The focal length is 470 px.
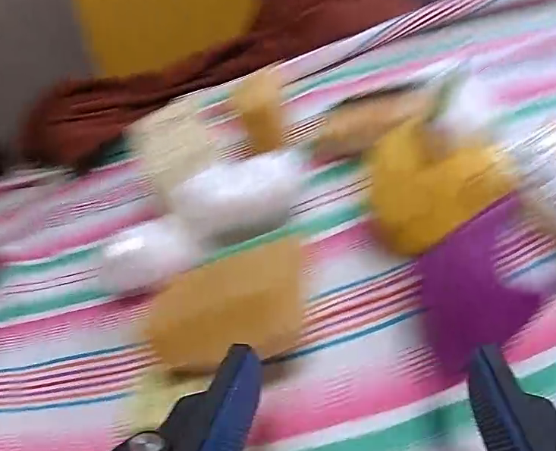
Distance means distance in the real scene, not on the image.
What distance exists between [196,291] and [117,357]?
9.2 cm

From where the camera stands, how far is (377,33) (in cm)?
40.0

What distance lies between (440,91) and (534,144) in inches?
2.44

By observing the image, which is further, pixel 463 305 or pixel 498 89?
pixel 498 89

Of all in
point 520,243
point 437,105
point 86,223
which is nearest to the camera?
point 520,243

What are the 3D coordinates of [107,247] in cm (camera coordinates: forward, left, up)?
(24.5, 9.5, -1.2)

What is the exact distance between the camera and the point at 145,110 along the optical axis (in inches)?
18.05

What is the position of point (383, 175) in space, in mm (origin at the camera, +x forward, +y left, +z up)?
(208, -48, 23)

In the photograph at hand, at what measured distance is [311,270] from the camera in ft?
0.758

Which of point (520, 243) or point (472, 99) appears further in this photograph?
point (472, 99)

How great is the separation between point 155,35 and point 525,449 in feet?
3.355

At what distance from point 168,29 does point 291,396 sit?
92.2 cm

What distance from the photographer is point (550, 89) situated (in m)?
0.274

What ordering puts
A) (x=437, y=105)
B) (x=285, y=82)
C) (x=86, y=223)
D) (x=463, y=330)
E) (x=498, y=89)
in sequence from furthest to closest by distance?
(x=285, y=82)
(x=86, y=223)
(x=498, y=89)
(x=437, y=105)
(x=463, y=330)

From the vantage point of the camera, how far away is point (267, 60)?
441mm

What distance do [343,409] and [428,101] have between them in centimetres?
16.9

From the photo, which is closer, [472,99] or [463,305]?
[463,305]

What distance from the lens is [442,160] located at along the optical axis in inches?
7.76

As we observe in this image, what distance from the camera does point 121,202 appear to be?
1.175 feet

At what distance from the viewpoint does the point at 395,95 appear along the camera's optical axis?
10.31 inches

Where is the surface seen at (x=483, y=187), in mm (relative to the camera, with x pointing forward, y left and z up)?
(189, -89, 17)

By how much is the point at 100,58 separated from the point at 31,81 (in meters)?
0.207

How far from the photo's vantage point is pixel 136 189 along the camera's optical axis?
14.41 inches
